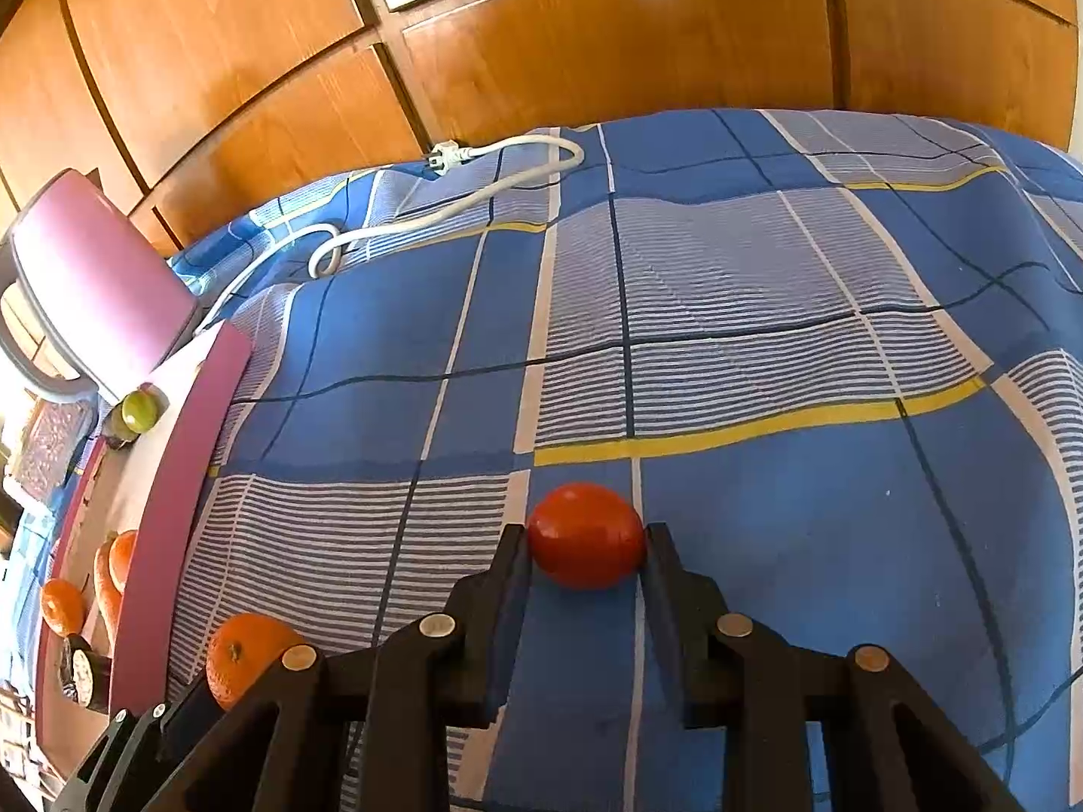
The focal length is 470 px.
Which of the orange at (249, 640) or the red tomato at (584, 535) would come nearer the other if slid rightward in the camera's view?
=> the orange
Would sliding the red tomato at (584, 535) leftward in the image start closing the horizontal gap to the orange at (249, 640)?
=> yes
